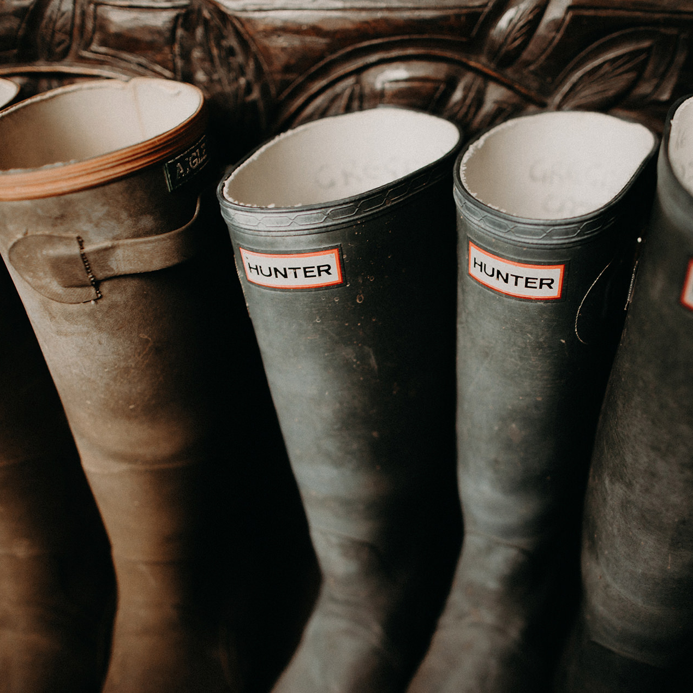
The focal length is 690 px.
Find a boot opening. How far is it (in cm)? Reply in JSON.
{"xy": [79, 124], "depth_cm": 45.9}
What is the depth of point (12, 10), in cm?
45.6
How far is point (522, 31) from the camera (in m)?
0.425
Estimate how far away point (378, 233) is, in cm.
36.5
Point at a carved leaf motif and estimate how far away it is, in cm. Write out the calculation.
Pixel: (605, 75)
Edge pixels: (555, 108), (652, 41)
Size in the image = √((652 − 555)² + (108 − 41)²) = 118 px
True size ≈ 7.4 cm
Depth = focal length × true size ÷ size in the image = 690 × 7.4 ÷ 118 = 43.3 cm
